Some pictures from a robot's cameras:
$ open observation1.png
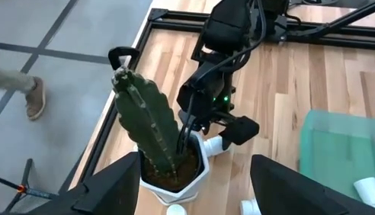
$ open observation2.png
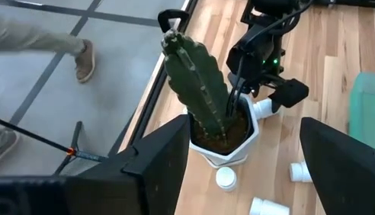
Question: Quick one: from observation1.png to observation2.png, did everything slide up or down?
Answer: up

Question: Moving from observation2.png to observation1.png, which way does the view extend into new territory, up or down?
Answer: up

